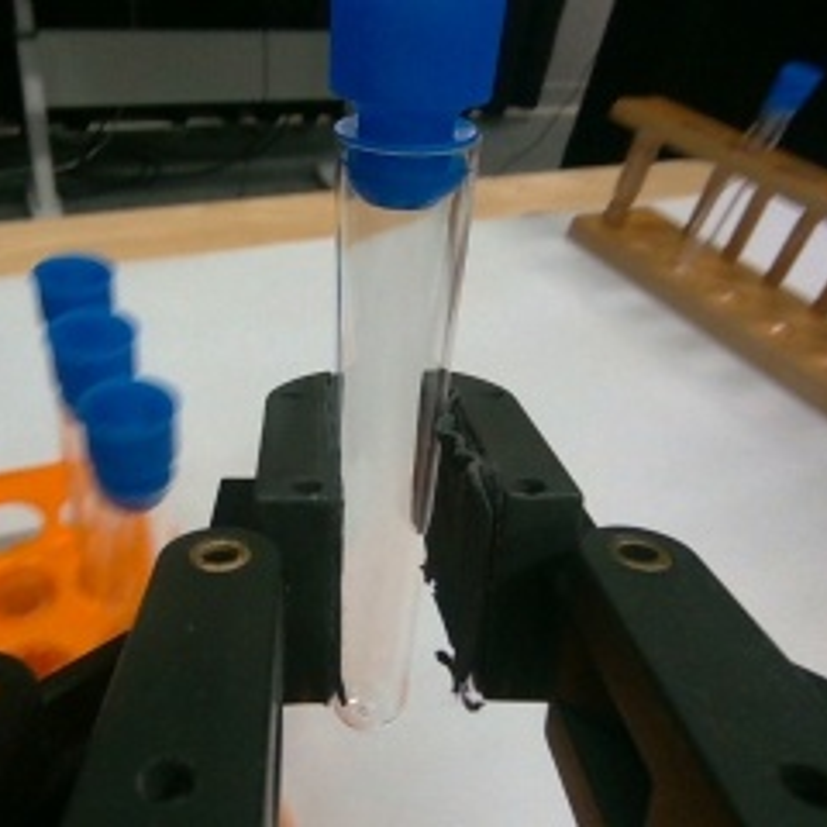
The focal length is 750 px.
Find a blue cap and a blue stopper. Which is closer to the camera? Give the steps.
Blue cap: at (129, 404), depth ≈ 12.6 cm
Blue stopper: at (74, 277), depth ≈ 15.2 cm
Compare the depths: 12.6 < 15.2
Closer to the camera: blue cap
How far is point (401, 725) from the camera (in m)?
0.21
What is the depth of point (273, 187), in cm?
196.7
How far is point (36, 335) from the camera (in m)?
0.33
